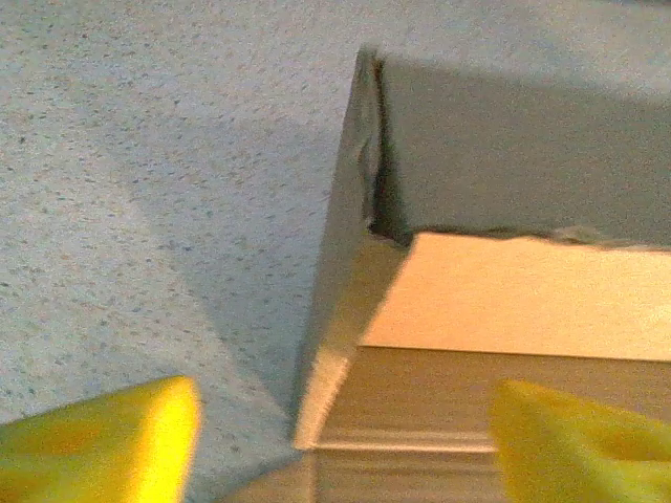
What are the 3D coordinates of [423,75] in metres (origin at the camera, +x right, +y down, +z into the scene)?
(0.018, -0.036, 0.084)

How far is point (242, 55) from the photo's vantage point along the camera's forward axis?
0.314 m

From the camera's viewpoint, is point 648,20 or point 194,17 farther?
point 648,20

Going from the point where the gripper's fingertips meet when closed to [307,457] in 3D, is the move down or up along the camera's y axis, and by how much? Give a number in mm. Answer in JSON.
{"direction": "down", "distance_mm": 61}

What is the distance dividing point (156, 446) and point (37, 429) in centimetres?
1.9

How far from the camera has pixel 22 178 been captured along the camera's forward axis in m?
0.236

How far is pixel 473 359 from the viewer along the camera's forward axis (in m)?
0.220

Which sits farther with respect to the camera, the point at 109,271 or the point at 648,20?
the point at 648,20

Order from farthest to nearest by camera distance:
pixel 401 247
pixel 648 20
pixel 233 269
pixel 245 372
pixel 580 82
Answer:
pixel 648 20
pixel 580 82
pixel 233 269
pixel 245 372
pixel 401 247

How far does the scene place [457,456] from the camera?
0.195 m

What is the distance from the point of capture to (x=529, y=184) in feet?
0.224

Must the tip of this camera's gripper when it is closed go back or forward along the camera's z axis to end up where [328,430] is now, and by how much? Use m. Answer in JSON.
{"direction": "forward", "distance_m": 0.100}

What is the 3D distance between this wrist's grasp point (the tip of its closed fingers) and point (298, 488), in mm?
113

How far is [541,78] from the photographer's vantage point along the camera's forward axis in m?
0.353

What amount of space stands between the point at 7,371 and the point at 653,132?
0.832 ft

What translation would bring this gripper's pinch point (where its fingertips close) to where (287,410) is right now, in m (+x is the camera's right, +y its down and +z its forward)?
(-0.024, 0.042, 0.102)

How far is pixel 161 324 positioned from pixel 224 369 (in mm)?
40

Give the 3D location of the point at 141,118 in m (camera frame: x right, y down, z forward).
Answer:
(-0.130, -0.088, 0.270)

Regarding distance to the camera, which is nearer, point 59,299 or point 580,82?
point 59,299

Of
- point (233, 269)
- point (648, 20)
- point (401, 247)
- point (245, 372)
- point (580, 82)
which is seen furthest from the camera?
point (648, 20)

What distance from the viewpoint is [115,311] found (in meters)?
0.207

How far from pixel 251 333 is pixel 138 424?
0.467 ft

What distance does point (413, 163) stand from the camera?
6.8 cm

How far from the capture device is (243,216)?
0.802 feet

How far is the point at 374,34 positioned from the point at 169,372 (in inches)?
12.33

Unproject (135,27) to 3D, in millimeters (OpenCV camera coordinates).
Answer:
(-155, -173, 313)

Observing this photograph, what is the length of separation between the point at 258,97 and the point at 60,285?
0.580 ft
